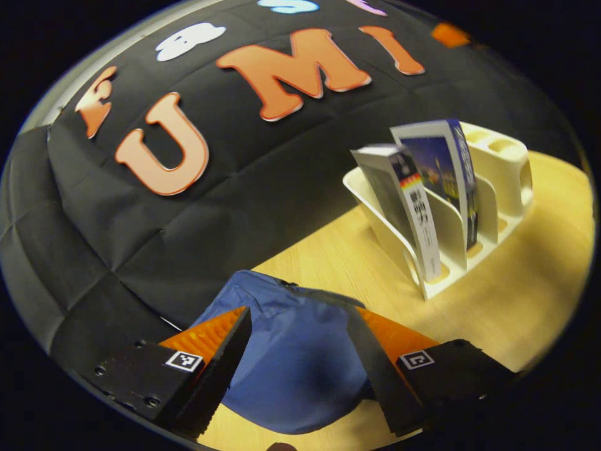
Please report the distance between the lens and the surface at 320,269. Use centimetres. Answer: Somewhere near 50.1 centimetres.
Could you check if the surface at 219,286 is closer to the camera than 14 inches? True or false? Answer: false
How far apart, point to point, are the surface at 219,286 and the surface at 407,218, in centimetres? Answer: I'd say 70.4 centimetres.
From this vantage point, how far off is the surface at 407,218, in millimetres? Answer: Close to 252 millimetres.
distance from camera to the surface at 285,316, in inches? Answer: 11.9 inches.
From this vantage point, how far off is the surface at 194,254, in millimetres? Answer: It's roughly 631 millimetres from the lens.
